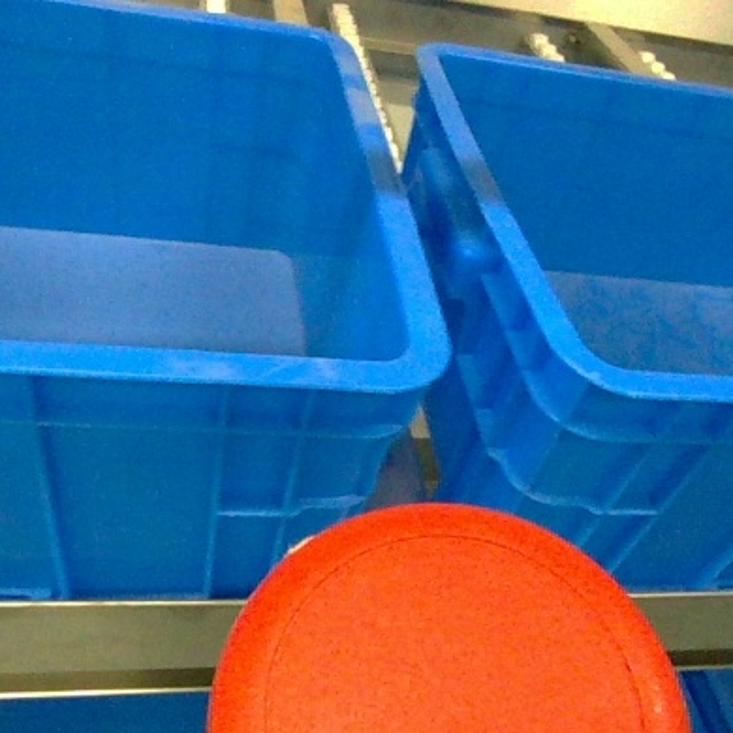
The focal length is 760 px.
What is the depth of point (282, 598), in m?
0.063
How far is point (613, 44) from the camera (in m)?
0.993
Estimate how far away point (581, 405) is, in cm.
28.6
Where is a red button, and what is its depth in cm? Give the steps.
Position in the image: (452, 705)
Edge pixels: (209, 702), (685, 702)
Span in pixels = 685 - 209 = 476 px
True span ≈ 4.0 cm
Distance = focal length * true span / span in pixels = 760 * 4.0 / 476 = 6.4 cm
